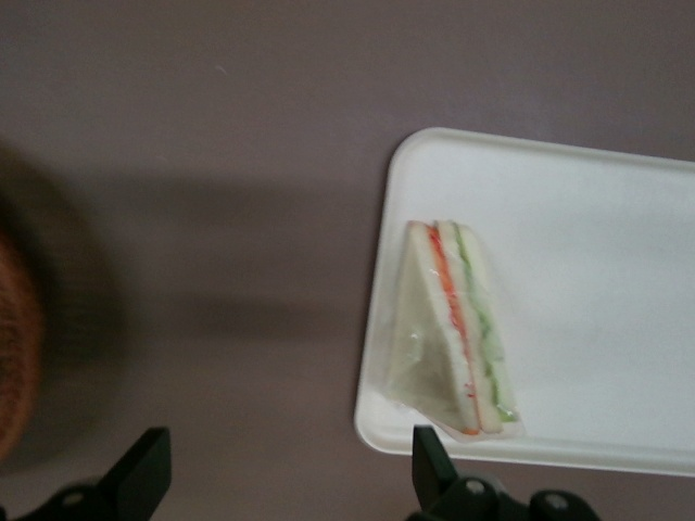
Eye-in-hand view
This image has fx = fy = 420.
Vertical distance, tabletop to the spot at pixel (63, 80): 0mm
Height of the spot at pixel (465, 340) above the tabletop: 70mm
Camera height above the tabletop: 321mm
